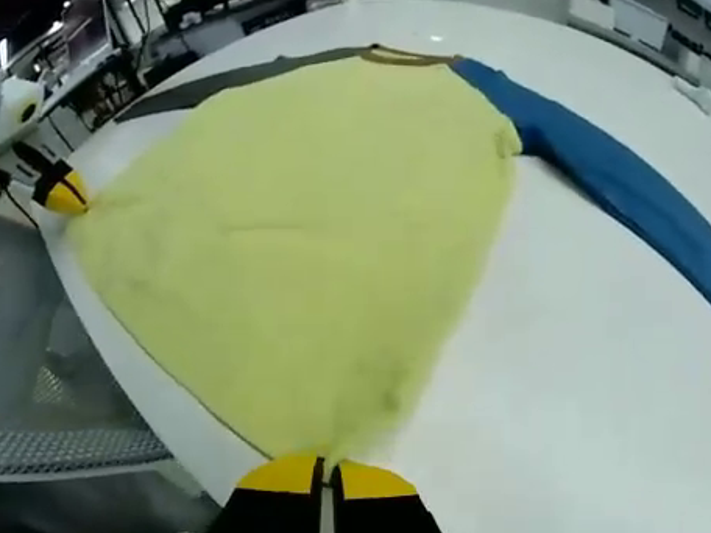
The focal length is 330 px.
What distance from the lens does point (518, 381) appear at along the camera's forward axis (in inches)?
4.81

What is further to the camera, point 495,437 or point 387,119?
point 387,119

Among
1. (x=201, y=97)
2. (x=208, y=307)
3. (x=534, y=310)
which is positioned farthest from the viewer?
(x=201, y=97)

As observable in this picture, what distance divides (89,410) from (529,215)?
0.27 m

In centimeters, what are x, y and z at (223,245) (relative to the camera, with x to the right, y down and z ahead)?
(-7.9, -1.4, 18.9)

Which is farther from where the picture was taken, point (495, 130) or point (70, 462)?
point (495, 130)

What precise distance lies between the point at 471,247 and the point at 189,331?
155mm

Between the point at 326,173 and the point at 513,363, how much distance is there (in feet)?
0.54

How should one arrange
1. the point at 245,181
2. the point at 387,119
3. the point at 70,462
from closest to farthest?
1. the point at 70,462
2. the point at 245,181
3. the point at 387,119

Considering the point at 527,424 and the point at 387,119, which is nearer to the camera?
the point at 527,424

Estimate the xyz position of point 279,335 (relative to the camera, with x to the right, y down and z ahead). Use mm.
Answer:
(-35, 32, 148)

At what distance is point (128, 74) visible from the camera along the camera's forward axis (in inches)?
25.33

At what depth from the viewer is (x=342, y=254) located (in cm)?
17.2

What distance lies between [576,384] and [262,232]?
18.5 centimetres

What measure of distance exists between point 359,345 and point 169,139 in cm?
33.6

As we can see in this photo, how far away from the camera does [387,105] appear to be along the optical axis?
0.27 metres

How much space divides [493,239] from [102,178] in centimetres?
41.7

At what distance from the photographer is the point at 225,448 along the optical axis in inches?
4.65

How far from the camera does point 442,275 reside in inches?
6.22

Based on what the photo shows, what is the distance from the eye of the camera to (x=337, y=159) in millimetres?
228

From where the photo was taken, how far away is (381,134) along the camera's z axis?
0.24 metres

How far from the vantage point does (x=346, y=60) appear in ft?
1.21

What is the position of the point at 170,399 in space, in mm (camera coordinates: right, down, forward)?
(-90, 64, 134)
